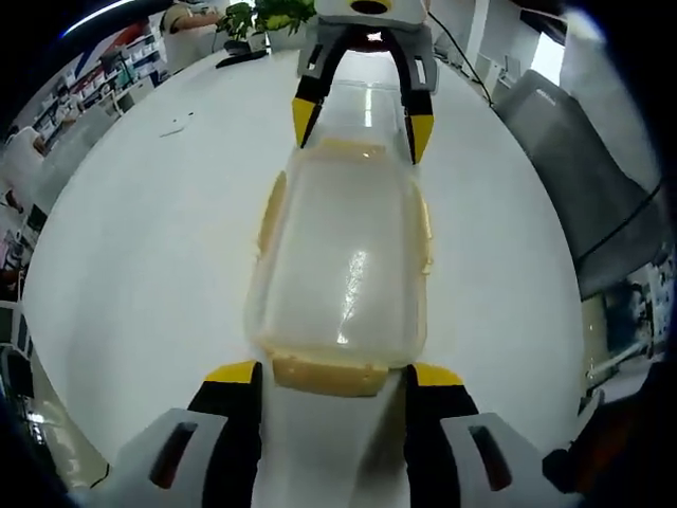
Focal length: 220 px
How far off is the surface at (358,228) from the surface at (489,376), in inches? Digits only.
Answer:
5.8
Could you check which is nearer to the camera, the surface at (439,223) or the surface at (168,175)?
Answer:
surface at (439,223)
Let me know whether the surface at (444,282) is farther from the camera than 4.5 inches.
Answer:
yep
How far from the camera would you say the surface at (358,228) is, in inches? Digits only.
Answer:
6.4
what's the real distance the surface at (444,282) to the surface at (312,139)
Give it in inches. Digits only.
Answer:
7.4
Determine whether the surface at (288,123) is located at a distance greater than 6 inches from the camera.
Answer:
yep
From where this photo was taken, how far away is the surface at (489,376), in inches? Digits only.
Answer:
4.6
